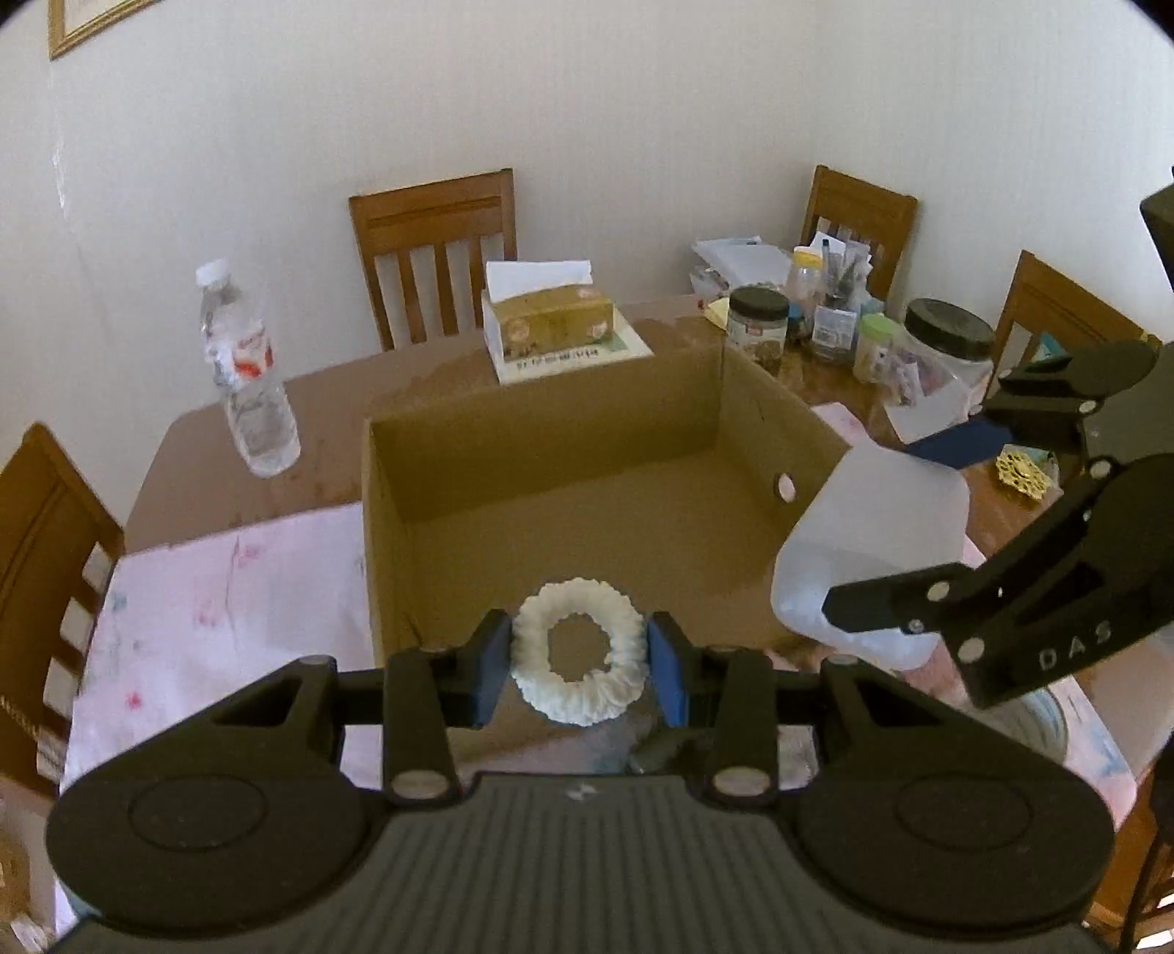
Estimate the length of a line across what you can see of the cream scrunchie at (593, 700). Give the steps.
True span ≈ 4.1 cm
Edge pixels: (577, 578), (580, 725)
Span in the image = sqrt((580 - 577)^2 + (725 - 578)^2) = 147 px
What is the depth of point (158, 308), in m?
1.004
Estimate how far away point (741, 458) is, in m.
0.448
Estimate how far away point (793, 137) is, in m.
1.242
